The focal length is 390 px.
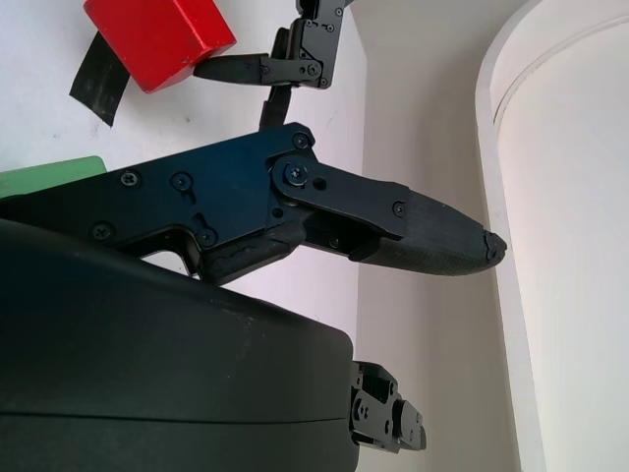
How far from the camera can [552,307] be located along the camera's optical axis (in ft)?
2.179

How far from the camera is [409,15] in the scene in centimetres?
103.8

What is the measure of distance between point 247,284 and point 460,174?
22.21 inches

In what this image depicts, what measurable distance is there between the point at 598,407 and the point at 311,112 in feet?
2.047

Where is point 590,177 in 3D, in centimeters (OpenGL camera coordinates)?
(52.3, 11.7, -74.8)

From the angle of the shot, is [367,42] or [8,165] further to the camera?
[367,42]

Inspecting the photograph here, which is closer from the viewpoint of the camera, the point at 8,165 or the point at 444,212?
the point at 444,212

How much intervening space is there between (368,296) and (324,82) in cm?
50.3

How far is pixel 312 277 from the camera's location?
538mm

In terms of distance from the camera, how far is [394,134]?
888 millimetres

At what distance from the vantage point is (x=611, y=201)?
0.715 m

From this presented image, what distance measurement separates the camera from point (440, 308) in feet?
2.195

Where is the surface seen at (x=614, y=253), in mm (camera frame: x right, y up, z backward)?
(514, -28, -673)

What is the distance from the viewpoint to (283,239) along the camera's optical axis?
0.278ft

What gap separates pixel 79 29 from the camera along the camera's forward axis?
0.738ft

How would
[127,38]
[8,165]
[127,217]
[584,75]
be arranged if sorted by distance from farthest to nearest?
[584,75] → [127,38] → [8,165] → [127,217]

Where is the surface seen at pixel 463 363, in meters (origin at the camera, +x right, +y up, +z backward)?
(0.227, -0.204, -0.621)

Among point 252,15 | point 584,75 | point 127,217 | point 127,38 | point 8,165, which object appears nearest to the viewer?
point 127,217

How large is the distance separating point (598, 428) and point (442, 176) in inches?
19.55

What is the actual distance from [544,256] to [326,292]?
1.394ft

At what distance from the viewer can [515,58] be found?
0.878 metres

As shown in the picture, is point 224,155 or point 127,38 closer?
point 224,155

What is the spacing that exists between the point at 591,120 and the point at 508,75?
20.3 centimetres
